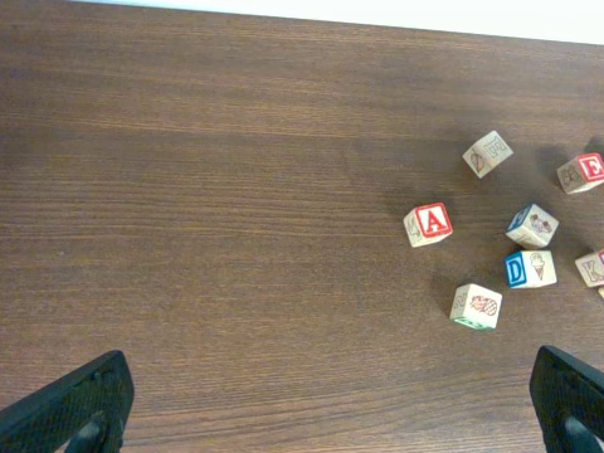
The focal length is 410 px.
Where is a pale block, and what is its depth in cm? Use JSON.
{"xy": [477, 301], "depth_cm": 35.3}
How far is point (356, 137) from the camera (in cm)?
42.1
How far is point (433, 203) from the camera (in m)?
0.41
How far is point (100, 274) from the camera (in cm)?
34.0
